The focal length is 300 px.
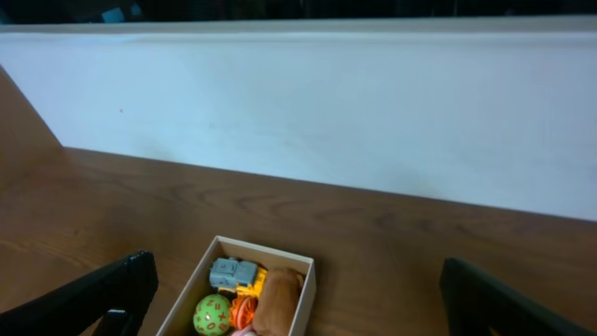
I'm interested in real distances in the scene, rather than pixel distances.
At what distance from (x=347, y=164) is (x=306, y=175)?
11.7 cm

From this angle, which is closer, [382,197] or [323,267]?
[323,267]

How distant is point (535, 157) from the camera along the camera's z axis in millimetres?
566

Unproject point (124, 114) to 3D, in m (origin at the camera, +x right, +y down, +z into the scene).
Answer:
(-0.465, -0.142, 0.816)

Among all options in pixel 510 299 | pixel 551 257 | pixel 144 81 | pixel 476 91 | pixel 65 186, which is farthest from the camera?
pixel 65 186

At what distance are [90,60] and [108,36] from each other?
0.110m

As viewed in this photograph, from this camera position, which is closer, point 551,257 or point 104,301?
point 104,301

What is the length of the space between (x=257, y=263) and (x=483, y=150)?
0.489 m

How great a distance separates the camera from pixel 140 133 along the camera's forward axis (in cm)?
85.1

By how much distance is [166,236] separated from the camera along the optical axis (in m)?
0.704

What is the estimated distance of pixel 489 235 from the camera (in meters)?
0.620

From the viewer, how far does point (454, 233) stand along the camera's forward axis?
632 mm

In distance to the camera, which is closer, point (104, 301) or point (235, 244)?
point (104, 301)

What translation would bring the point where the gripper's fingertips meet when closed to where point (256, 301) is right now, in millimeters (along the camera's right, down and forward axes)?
(-66, 196, 424)

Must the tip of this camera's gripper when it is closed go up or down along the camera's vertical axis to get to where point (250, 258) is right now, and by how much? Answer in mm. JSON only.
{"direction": "down", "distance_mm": 136}

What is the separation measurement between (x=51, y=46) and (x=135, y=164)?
1.188 feet

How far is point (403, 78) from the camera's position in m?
0.536

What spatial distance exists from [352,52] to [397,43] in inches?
3.03

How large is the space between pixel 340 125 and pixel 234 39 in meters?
0.270

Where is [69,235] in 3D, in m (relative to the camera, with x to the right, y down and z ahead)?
(-0.555, 0.169, 0.735)

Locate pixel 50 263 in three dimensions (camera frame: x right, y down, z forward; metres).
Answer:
(-0.555, 0.219, 0.678)

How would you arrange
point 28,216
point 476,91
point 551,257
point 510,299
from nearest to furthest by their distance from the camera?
1. point 510,299
2. point 476,91
3. point 551,257
4. point 28,216

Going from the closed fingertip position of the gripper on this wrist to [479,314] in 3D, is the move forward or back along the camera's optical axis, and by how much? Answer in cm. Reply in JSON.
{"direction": "back", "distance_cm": 1.7}

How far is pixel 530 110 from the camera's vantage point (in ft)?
1.678

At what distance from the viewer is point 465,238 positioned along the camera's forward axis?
0.621m

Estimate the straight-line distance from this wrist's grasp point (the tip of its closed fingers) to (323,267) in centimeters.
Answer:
54.0

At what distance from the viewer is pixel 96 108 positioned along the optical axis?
0.831m
